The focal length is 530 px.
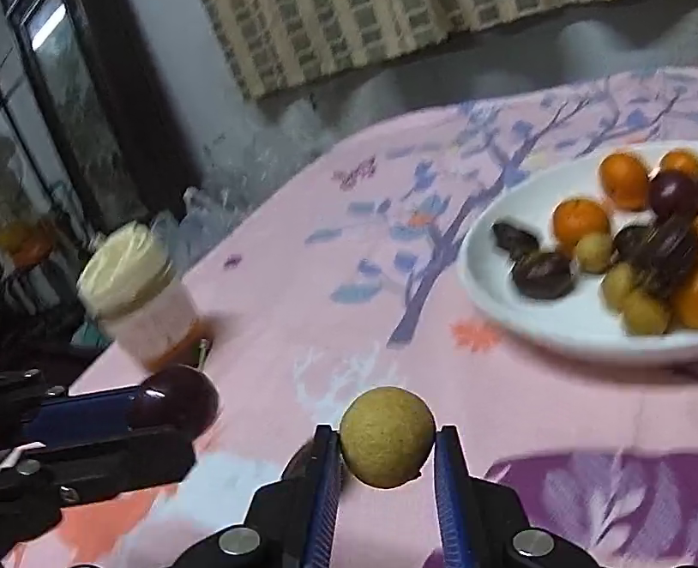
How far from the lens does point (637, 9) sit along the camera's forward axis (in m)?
0.844

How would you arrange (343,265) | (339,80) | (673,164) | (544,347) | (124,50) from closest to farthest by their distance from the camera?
(544,347), (673,164), (343,265), (339,80), (124,50)

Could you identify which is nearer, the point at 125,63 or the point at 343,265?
the point at 343,265

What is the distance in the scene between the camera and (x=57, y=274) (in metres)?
2.736

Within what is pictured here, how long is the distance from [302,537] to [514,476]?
0.169 meters

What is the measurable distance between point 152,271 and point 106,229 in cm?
167.9

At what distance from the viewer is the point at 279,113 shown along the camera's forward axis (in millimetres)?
1461

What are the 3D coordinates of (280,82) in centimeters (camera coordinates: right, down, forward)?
(-18.5, -53.0, 132.0)

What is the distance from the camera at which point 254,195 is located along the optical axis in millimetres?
1387

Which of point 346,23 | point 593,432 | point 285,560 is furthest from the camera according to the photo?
point 346,23

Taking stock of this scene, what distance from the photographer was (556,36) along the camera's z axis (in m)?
0.970

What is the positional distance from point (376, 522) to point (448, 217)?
0.308m

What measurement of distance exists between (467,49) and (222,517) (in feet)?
3.611

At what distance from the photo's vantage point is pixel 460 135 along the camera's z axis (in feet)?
2.096

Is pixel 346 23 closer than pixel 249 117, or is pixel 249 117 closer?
pixel 346 23

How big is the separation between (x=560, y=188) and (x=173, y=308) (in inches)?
13.04

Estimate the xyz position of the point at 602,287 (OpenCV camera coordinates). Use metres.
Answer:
(0.144, 0.001, 0.276)

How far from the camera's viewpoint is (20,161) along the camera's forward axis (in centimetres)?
196.9

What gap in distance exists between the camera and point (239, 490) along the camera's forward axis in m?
0.292

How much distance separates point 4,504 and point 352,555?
0.166 metres

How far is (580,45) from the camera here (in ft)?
3.136

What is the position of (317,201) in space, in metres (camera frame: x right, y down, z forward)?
(-0.039, -0.101, 0.643)

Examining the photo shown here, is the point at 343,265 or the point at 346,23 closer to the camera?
the point at 343,265
